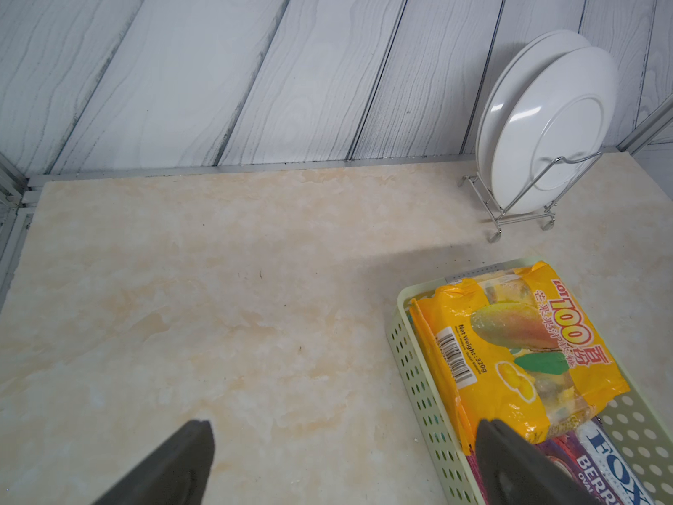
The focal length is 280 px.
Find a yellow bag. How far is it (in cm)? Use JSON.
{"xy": [520, 362], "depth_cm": 24.4}
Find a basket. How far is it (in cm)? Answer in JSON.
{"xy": [638, 435], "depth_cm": 27.2}
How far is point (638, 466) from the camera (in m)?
0.276
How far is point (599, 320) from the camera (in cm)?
41.2
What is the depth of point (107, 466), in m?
0.262
